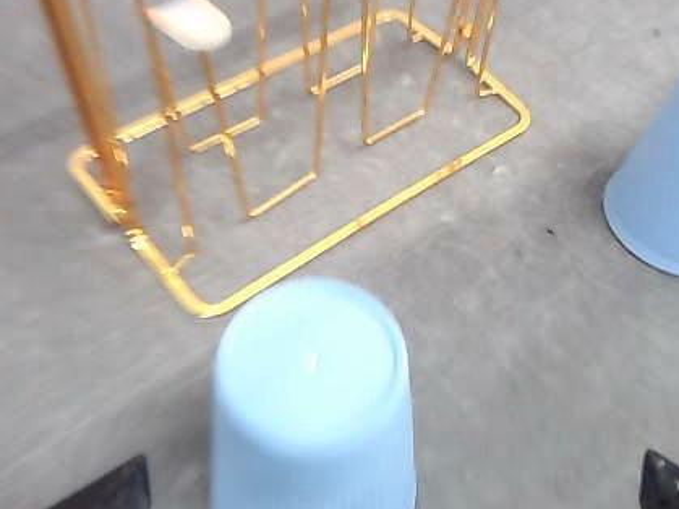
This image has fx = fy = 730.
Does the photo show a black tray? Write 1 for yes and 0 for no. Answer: 0
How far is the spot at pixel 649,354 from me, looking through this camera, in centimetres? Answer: 34.5 cm
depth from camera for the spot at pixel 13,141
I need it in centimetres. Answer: 42.0 cm
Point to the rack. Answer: 297,124
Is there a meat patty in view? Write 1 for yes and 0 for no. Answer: 0
